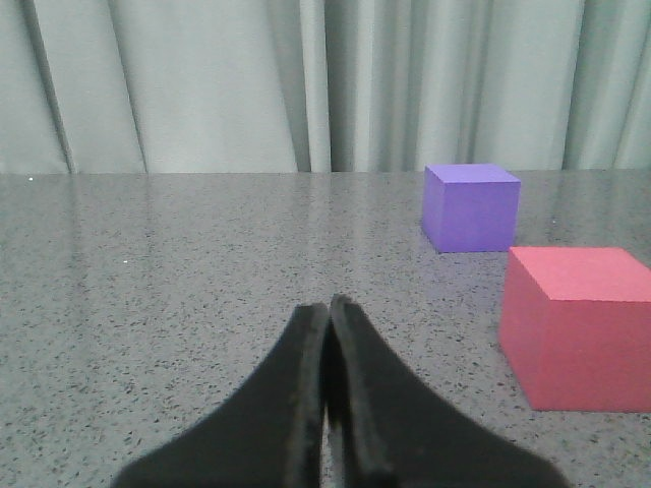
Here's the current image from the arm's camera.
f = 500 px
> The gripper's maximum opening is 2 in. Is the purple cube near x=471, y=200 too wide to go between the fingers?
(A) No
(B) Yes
B
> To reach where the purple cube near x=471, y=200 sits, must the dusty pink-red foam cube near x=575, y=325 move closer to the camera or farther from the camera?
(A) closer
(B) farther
B
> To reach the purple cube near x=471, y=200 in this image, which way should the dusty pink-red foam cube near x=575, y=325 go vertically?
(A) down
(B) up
B
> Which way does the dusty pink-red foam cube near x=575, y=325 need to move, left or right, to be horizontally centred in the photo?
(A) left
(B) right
A
